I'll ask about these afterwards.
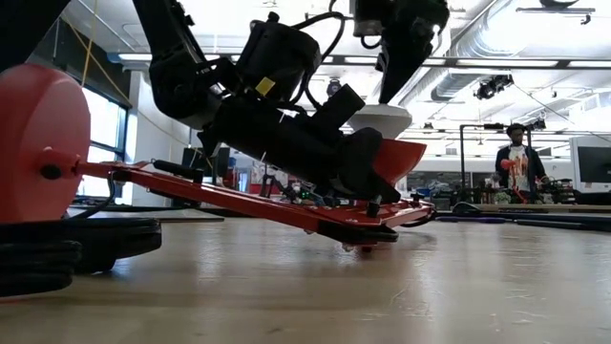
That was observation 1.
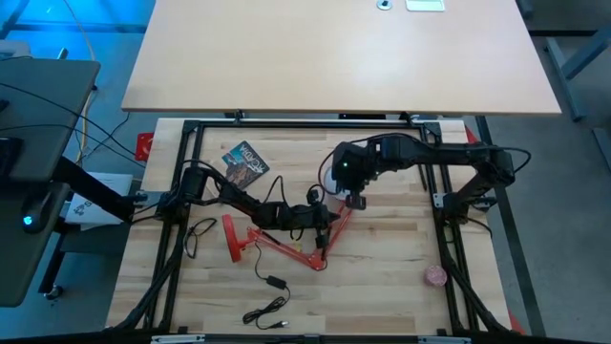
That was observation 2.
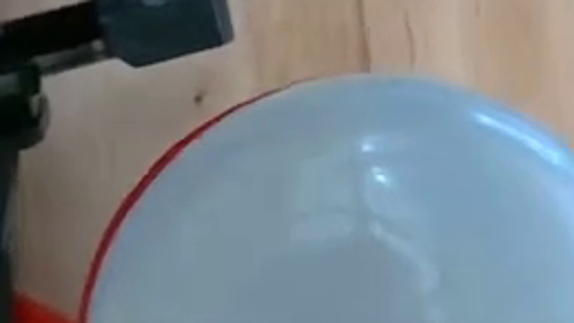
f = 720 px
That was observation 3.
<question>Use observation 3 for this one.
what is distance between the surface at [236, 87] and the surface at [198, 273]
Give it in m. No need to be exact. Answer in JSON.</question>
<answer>{"answer_m": 0.15}</answer>
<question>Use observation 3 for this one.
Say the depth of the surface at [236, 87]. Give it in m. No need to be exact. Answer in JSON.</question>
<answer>{"answer_m": 0.29}</answer>
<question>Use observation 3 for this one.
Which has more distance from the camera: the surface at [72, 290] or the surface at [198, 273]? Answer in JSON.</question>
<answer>{"answer": "surface at [72, 290]"}</answer>
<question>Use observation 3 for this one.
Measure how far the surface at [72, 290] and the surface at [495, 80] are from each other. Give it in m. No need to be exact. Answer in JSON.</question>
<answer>{"answer_m": 0.19}</answer>
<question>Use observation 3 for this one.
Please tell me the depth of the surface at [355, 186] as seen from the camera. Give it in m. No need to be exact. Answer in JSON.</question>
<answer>{"answer_m": 0.15}</answer>
